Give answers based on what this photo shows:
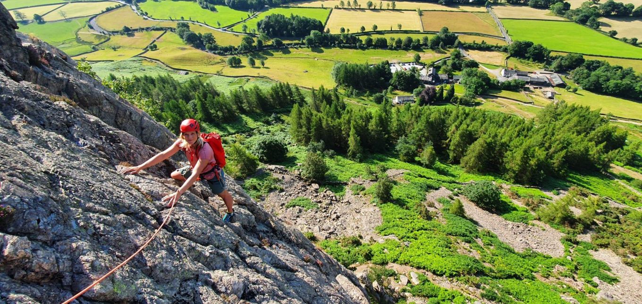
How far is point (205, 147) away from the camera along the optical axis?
30.7 feet

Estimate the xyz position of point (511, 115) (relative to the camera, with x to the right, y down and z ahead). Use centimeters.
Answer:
(5492, -1057, 7456)

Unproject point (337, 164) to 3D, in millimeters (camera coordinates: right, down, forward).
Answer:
(3167, 2275, 48750)

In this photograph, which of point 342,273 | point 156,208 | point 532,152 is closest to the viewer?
point 156,208

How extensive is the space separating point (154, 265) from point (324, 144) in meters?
47.6

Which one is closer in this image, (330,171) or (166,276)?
(166,276)

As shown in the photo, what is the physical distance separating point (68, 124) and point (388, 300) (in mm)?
21867

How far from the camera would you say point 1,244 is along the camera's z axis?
510 cm

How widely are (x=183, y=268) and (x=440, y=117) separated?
58.5 m

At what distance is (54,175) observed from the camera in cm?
722

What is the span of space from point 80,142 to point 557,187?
62158 millimetres

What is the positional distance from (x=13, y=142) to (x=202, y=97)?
224 feet

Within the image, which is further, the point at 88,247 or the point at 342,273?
the point at 342,273

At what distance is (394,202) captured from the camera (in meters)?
35.4

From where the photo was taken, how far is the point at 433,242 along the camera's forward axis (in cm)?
2770

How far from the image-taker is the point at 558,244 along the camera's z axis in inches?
1227

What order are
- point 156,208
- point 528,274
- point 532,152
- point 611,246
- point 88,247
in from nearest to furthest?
1. point 88,247
2. point 156,208
3. point 528,274
4. point 611,246
5. point 532,152

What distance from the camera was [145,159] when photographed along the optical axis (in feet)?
37.1

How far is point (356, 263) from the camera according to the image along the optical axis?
2556cm

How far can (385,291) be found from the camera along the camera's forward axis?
2027 centimetres

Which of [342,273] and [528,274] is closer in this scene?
[342,273]

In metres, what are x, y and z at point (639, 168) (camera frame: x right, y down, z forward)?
(73.00, 3.73, 59.06)

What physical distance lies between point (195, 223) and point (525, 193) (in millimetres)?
50347
